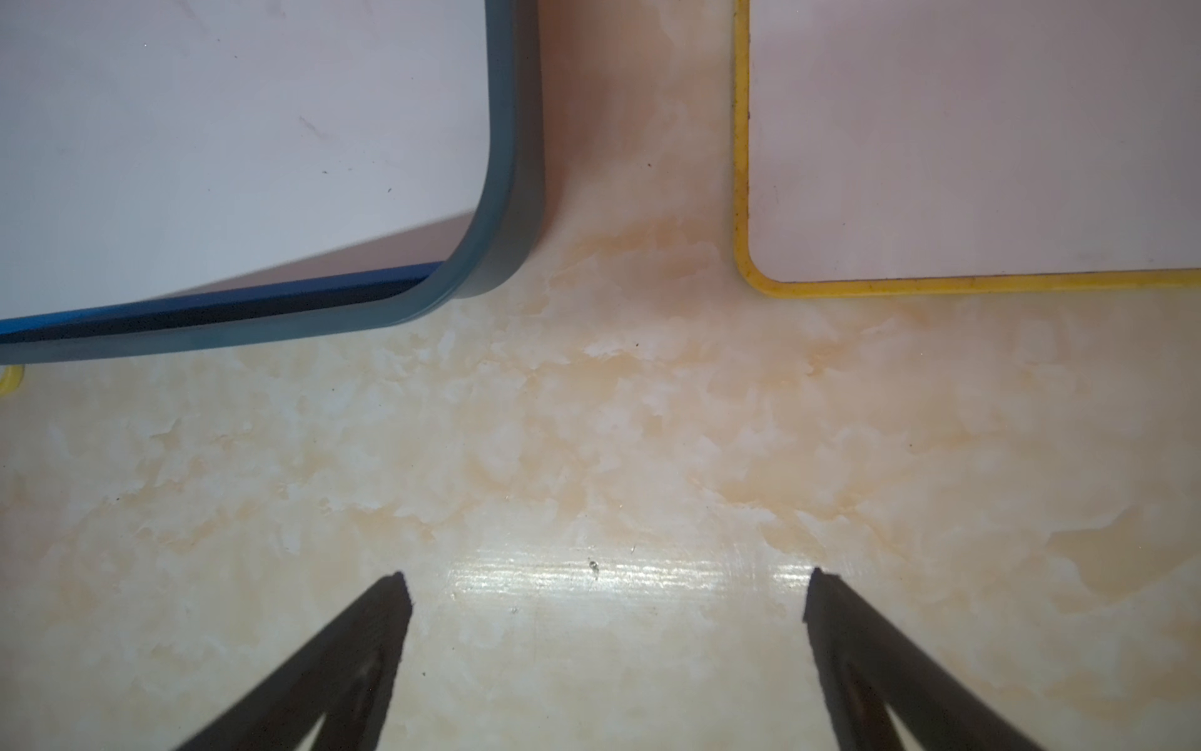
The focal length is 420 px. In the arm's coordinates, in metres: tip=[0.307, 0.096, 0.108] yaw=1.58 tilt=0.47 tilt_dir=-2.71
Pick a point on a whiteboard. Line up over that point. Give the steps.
Whiteboard: at (231, 142)
Going straight down, the gripper lands at: (646, 477)
Gap right in the picture ≈ -0.208 m
Gap up in the picture ≈ 0.151 m
Picture right, in the arm's axes = (cos(yaw), sin(yaw)) = (cos(1.58), sin(1.58)) = (-0.009, 1.000)
Picture up, in the arm's axes = (-sin(yaw), cos(yaw)) = (-1.000, -0.009)
Move = gap right × picture right + gap up × picture up = -0.208 × (-0.009, 1.000) + 0.151 × (-1.000, -0.009) = (-0.149, -0.209) m
New position = tip + move = (0.307, 0.096) + (-0.149, -0.209) = (0.158, -0.113) m
Length of the move = √((-0.149)² + (-0.209)²) = 0.257 m
Lined up to begin with (within 0.02 m)? 0.257 ≥ 0.02, so no
